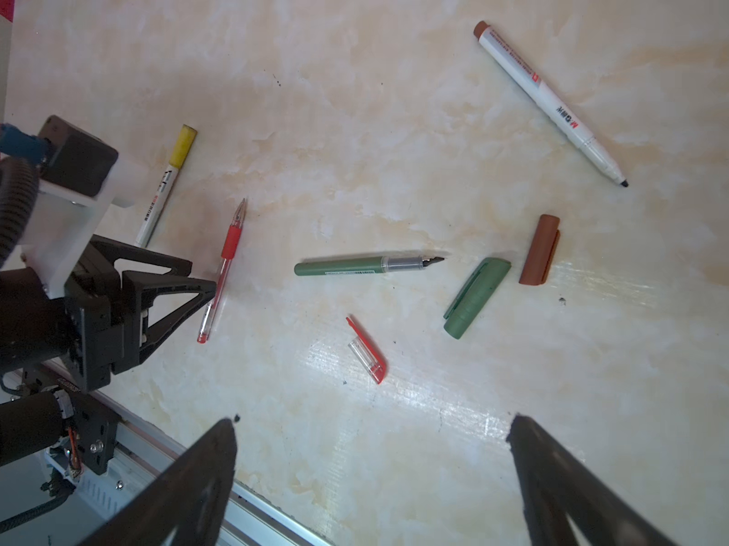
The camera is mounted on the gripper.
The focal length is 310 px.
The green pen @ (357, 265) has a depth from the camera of 23.2 centimeters.
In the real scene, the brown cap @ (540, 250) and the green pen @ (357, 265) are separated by 12.2 centimeters, point to point.
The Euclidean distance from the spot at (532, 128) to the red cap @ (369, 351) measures 18.5 centimeters.
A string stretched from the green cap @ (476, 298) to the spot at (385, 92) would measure 15.9 centimeters.
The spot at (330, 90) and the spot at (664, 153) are 22.6 centimeters apart.
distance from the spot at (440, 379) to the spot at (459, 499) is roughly 7.7 centimeters
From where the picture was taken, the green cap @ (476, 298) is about 19.7 centimeters away.
